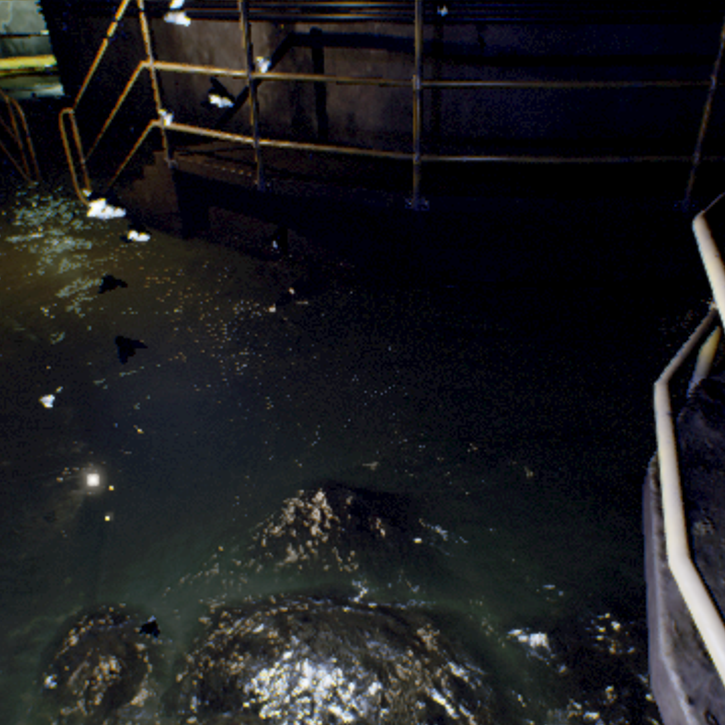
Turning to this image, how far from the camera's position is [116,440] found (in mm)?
3788

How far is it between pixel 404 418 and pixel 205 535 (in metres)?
1.38

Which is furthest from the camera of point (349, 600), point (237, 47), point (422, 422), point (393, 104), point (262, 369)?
point (237, 47)

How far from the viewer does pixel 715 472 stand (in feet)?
5.97

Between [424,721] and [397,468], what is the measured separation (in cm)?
158

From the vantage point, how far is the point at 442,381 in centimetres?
427

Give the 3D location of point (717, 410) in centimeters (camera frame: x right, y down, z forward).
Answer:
(119, 16, 211)

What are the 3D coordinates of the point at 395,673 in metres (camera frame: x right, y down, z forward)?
(0.11, 0.99, 2.02)

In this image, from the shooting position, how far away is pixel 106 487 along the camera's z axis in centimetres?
323

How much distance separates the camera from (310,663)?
2017 mm

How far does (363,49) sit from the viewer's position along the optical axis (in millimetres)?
5723

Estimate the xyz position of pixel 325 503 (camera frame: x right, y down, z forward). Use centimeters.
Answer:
(-16, 62, 282)

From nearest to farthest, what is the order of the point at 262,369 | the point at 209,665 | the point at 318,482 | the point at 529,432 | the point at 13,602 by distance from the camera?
the point at 209,665, the point at 13,602, the point at 318,482, the point at 529,432, the point at 262,369

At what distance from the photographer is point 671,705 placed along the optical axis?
1.25 meters

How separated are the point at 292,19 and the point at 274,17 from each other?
0.81 ft

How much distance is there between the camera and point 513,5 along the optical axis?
5.03m

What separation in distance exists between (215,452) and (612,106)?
4.30m

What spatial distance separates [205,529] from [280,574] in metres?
0.63

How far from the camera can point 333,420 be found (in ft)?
12.8

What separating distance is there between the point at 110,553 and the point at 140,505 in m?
0.33

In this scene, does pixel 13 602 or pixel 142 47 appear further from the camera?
pixel 142 47

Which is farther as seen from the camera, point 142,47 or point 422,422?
point 142,47

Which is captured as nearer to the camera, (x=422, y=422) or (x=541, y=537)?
(x=541, y=537)
